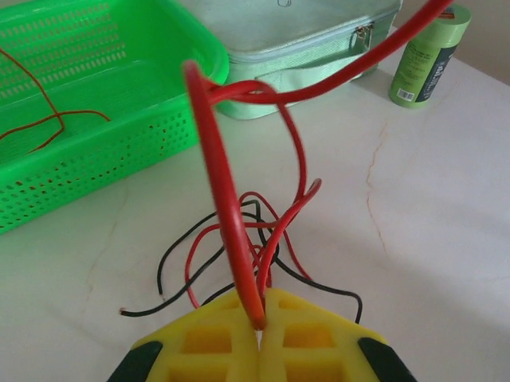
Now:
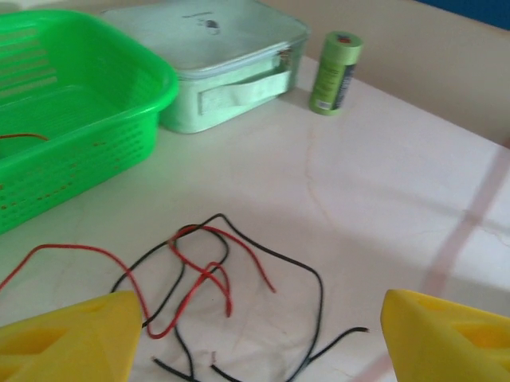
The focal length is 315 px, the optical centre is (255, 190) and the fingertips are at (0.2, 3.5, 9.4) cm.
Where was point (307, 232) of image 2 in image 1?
[352, 254]
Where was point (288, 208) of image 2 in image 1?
[337, 220]
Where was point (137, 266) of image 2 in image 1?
[167, 256]
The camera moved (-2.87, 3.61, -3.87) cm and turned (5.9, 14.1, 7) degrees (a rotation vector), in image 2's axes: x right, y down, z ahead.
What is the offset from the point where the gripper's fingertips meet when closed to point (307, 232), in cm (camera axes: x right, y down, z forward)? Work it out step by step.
Match in image 1: (352, 254)
Lens distortion: small
Without the rotation = (352, 254) rotated by (-5.9, -14.1, -7) degrees = (282, 277)
Shift in y = 277 - 232 = 45 px
Pixels from centre = 277 - 190 = 87 px
Depth = (focal length · move down - pixels from centre · move ahead) / shift = (315 · 3.61 - 87 · (-3.87)) / 45 = (1137.15 - (-336.69)) / 45 = 1473.84 / 45 = 32.8 cm
Right of the camera = (x - centre x) · depth / focal length = (307 - 255) · 32.8 / 315 = 5.4 cm
Down from the camera = (y - centre y) · depth / focal length = (232 - 190) · 32.8 / 315 = 4.4 cm
From the fingertips = (right, down, depth) - fingertips = (5.4, 4.4, 32.8) - (0.2, 3.5, 9.4) = (5.2, 0.9, 23.4) cm
Would the fingertips close on that exact spot? no
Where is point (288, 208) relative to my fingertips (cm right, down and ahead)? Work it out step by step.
Match in image 1: (337, 220)
Lens distortion: small
Without the rotation = (337, 220) rotated by (-5.9, -14.1, -7) degrees = (263, 246)
Shift in y = 246 - 208 = 38 px
Pixels from centre = 246 - 190 = 56 px
Depth = (focal length · move down - pixels from centre · move ahead) / shift = (315 · 3.61 - 56 · (-3.87)) / 38 = (1137.15 - (-216.72)) / 38 = 1353.87 / 38 = 35.6 cm
Right of the camera = (x - centre x) · depth / focal length = (288 - 255) · 35.6 / 315 = 3.7 cm
Down from the camera = (y - centre y) · depth / focal length = (208 - 190) · 35.6 / 315 = 2.0 cm
From the fingertips = (right, down, depth) - fingertips = (3.7, 2.0, 35.6) - (0.2, 3.5, 9.4) = (3.5, -1.5, 26.2) cm
Would the fingertips close on that exact spot? no
